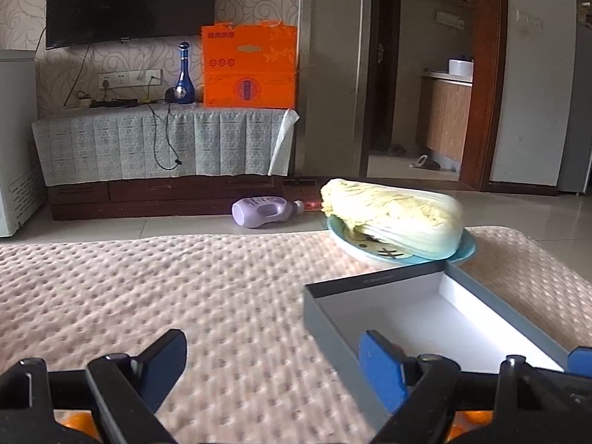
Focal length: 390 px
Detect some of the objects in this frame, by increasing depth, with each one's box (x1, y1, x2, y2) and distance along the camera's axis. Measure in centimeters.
- blue plate: [328, 216, 476, 268], 51.3 cm
- orange cardboard box: [202, 22, 297, 109], 156.5 cm
- purple plastic bottle: [232, 197, 304, 229], 169.6 cm
- blue glass bottle: [173, 42, 195, 104], 180.5 cm
- white power strip: [99, 69, 162, 89], 189.9 cm

